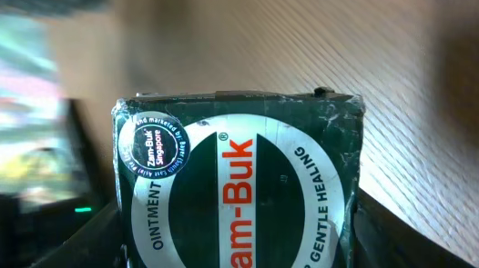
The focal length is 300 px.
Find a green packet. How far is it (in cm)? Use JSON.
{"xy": [236, 160], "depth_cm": 7.2}
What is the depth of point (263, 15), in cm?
20.4
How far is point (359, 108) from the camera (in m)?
0.07
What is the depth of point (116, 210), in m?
0.08
